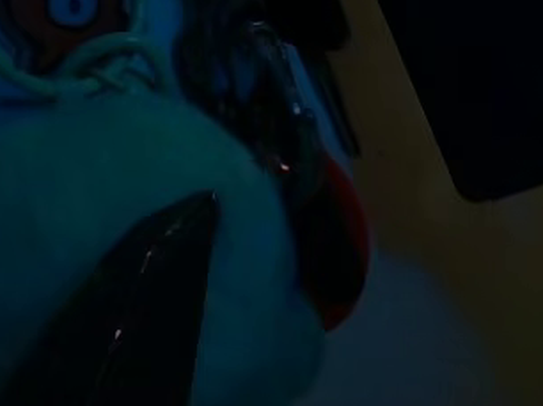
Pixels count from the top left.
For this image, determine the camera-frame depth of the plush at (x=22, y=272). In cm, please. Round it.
Roughly 10 cm from the viewpoint.
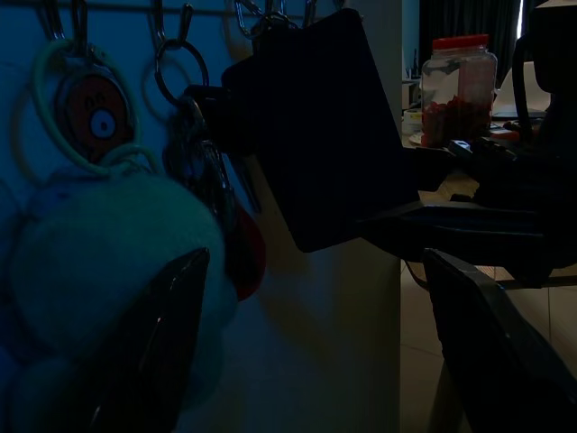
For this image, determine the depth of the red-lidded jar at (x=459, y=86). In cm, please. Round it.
Roughly 81 cm from the viewpoint.
